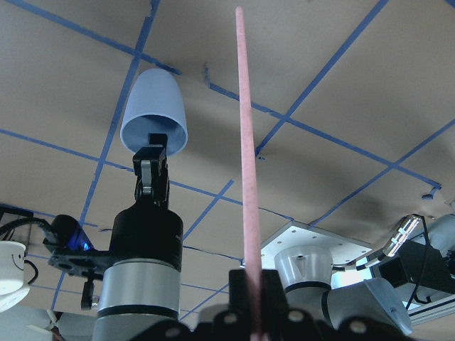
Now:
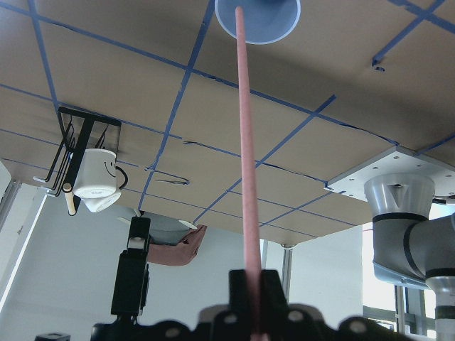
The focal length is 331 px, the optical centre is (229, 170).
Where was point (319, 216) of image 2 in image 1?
hidden
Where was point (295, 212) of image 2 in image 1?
[218, 295]
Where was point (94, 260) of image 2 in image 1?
out of view
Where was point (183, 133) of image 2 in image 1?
[99, 221]
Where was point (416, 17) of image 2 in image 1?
[279, 120]
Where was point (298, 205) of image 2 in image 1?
[220, 287]
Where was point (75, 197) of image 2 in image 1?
out of view
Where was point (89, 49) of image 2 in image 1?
[3, 145]
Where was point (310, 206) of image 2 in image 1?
hidden
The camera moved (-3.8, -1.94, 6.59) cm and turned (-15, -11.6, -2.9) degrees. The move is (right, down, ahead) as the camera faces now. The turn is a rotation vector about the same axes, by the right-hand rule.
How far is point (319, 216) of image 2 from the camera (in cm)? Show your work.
In image 1: hidden, so can't triangulate
Depth ≈ 111.2 cm
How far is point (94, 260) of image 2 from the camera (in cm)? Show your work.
In image 1: out of view, so can't triangulate
Depth ≈ 229.2 cm
